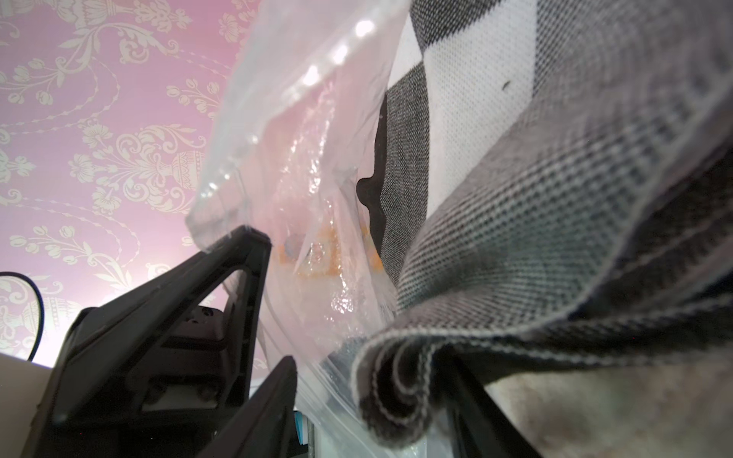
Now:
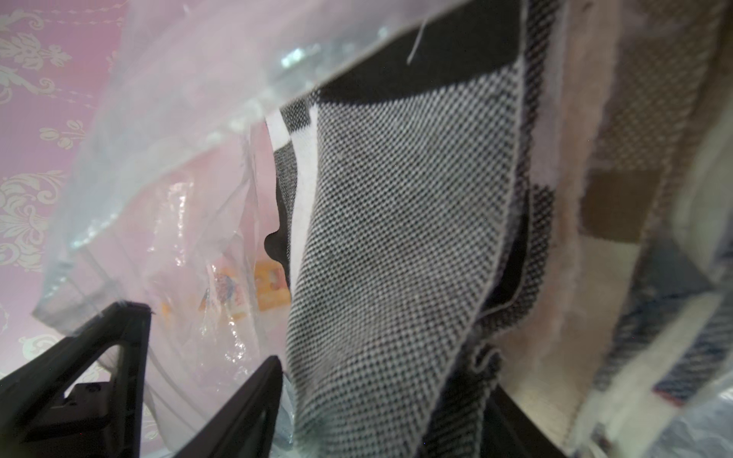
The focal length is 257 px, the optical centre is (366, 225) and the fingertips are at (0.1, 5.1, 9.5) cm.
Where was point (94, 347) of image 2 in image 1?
[223, 267]
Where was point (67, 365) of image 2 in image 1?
[200, 280]
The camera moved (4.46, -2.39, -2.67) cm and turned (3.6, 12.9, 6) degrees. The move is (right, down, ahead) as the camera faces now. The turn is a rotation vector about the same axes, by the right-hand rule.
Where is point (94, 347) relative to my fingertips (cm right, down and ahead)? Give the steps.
In image 1: (223, 267)
Lens distortion: small
With the camera's turn undone = (223, 267) rotated by (-3.6, -12.9, -6) degrees = (139, 314)
Shift in x = 139 - 94 = 45 px
Pixels from centre = 139 - 366 = -227 px
Depth = (focal length * move right - pixels from centre * move ahead) / shift = (257 * 4.46 - (-227) * (-2.67)) / 45 = (1146.22 - 606.09) / 45 = 540.13 / 45 = 12.0 cm
Right of the camera ≈ -12.7 cm
Down from the camera ≈ 5.4 cm
Offset = (right, down, depth) - fingertips = (-12.7, 5.4, 12.0) - (0.1, 5.1, 9.5) = (-12.8, 0.3, 2.5) cm
If I closed now, would that point be between the fingertips? no
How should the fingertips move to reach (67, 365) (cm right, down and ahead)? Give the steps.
In image 1: (200, 280)
Lens distortion: small
With the camera's turn undone = (200, 280) rotated by (-3.6, -12.9, -6) degrees = (107, 335)
Shift in x = 107 - 67 = 40 px
Pixels from centre = 107 - 366 = -259 px
Depth = (focal length * move right - pixels from centre * move ahead) / shift = (257 * 4.46 - (-259) * (-2.67)) / 40 = (1146.22 - 691.53) / 40 = 454.69 / 40 = 11.4 cm
Right of the camera ≈ -13.3 cm
Down from the camera ≈ 5.8 cm
Offset = (right, down, depth) - fingertips = (-13.3, 5.8, 11.4) - (0.1, 5.1, 9.5) = (-13.4, 0.7, 1.9) cm
If I closed now, would that point be between the fingertips? no
